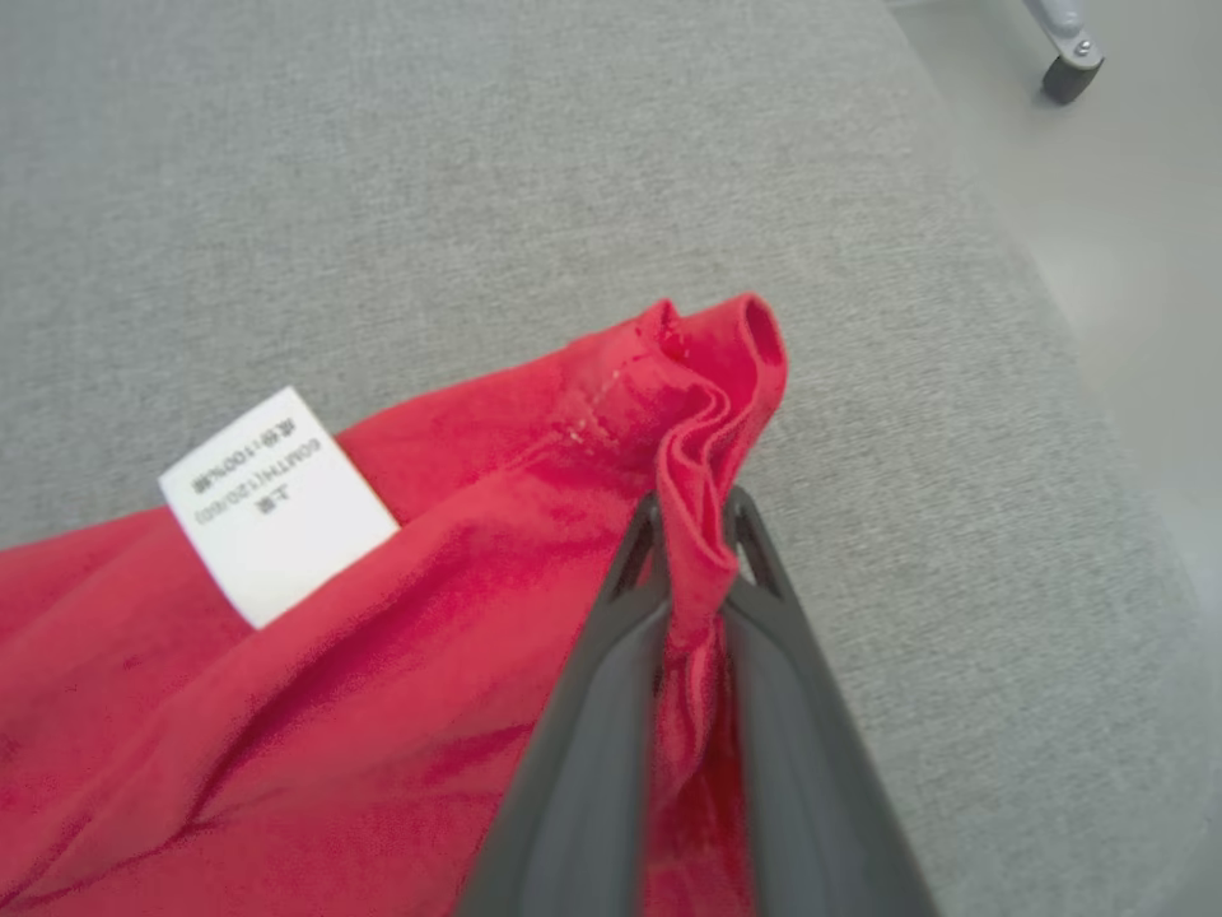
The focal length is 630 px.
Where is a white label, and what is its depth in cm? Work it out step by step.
Pixel: (279, 503)
Endpoints: (200, 558), (345, 454)
Size in pixels = √((345 − 200)² + (558 − 454)²) = 178 px
Real size ≈ 4.1 cm
Distance = focal length × real size / size in pixels = 630 × 4.1 / 178 = 14.5 cm
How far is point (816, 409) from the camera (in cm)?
17.2
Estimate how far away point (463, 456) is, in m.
0.15
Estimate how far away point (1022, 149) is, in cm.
62.5
